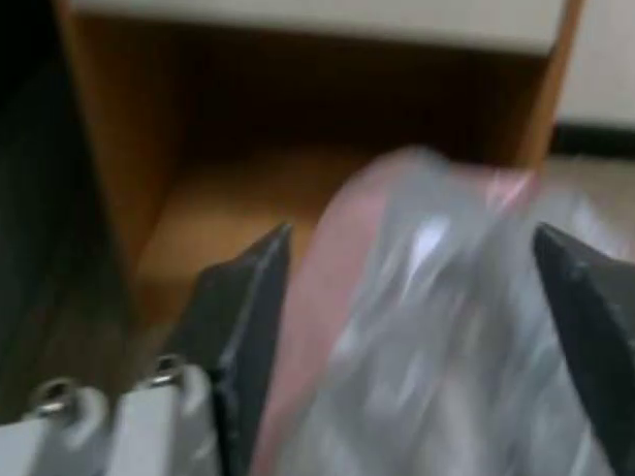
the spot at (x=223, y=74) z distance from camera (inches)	29
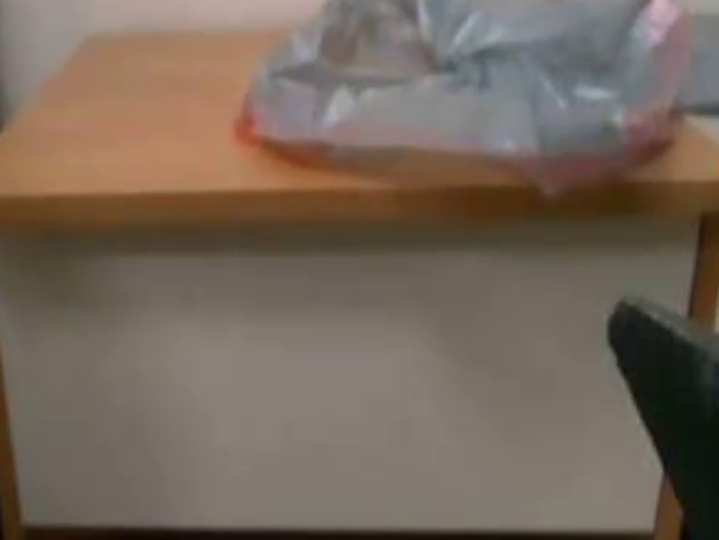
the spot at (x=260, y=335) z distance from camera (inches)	17
